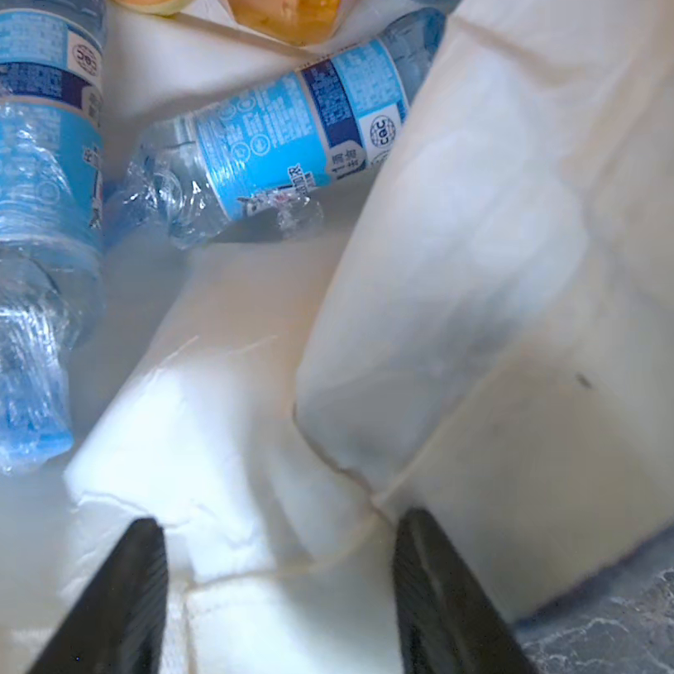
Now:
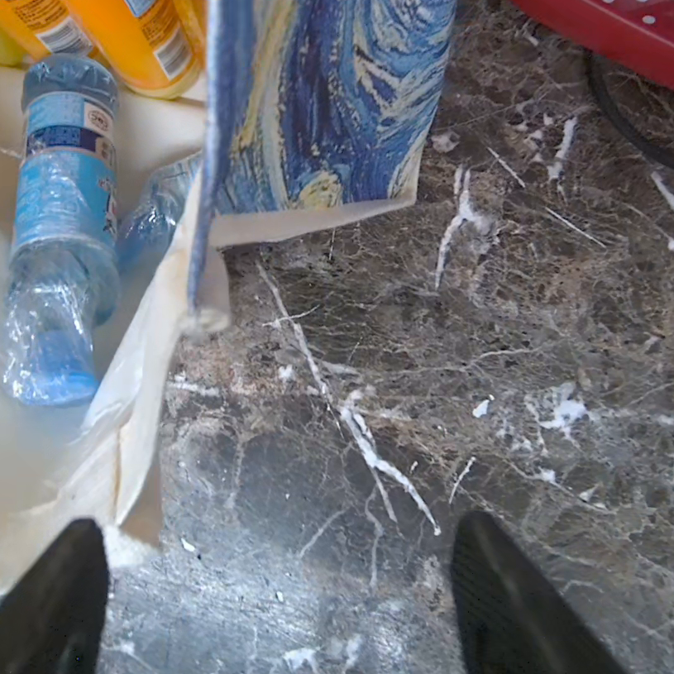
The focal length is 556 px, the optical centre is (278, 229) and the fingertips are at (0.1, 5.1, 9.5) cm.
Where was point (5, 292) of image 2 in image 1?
out of view
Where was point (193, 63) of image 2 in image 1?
out of view
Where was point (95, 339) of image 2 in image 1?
[73, 373]
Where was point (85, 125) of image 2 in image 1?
[68, 66]
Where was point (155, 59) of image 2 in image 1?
out of view
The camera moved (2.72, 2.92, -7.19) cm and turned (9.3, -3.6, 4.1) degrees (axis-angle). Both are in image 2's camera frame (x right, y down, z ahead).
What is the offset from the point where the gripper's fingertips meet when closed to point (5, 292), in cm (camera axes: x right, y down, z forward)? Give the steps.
In image 1: out of view, so can't triangulate
Estimated depth ≈ 25.0 cm
Right of the camera ≈ -12.3 cm
Down from the camera ≈ 2.6 cm
Offset = (right, down, depth) − fingertips = (-12.3, 2.6, 25.0) − (0.1, 5.1, 9.5) = (-12.4, -2.5, 15.5) cm
Is that point where the fingertips would close? no
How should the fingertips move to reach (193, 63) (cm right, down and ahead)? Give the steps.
In image 1: out of view, so can't triangulate
Estimated depth ≈ 31.7 cm
Right of the camera ≈ -4.8 cm
Down from the camera ≈ -8.8 cm
Offset = (right, down, depth) − fingertips = (-4.8, -8.8, 31.7) − (0.1, 5.1, 9.5) = (-4.9, -13.9, 22.2) cm
Is that point where the fingertips would close? no
